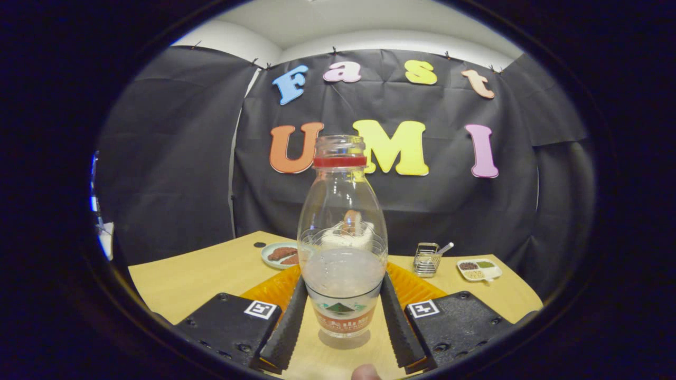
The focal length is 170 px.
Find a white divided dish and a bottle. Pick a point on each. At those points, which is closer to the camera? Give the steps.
White divided dish: at (289, 244), depth ≈ 60.5 cm
Bottle: at (341, 223), depth ≈ 9.3 cm
Depths: 9.3 < 60.5
Answer: bottle
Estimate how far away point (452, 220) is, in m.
0.61
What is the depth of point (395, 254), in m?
0.68
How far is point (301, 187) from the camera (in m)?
0.84
